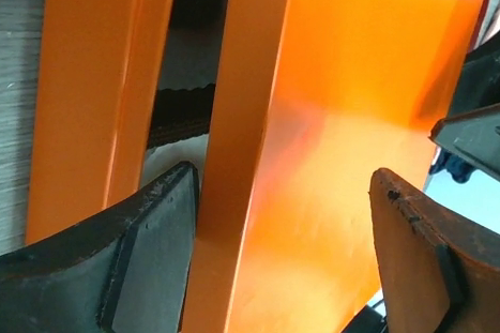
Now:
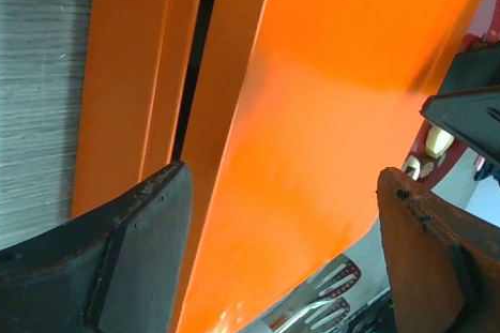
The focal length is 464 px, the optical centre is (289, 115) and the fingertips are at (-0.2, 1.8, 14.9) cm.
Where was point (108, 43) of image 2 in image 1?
[63, 72]
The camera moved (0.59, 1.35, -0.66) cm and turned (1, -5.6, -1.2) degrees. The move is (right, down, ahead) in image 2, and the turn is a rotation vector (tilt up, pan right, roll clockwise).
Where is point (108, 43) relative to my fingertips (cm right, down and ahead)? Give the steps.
Same point in image 1: (63, 72)
Lens distortion: small
Without the rotation = (63, 72) rotated by (-1, 5.6, 1.2) degrees = (118, 78)
Shift in y = 78 - 43 = 35 px
Pixels from centre = 78 - 115 = -37 px
Depth = (focal length · move down - pixels from centre · move ahead) / shift = (464 · 1.35 - (-37) · (-0.66)) / 35 = (626.4 - 24.42) / 35 = 601.98 / 35 = 17.2 cm
Right of the camera = (x - centre x) · depth / focal length = (108 - 289) · 17.2 / 464 = -6.7 cm
Down from the camera = (y - centre y) · depth / focal length = (43 - 115) · 17.2 / 464 = -2.7 cm
From the fingertips = (right, down, depth) - fingertips = (-6.7, -2.7, 17.2) - (-0.2, 1.8, 14.9) = (-6.5, -4.5, 2.3) cm
Is that point where the fingertips would close? no
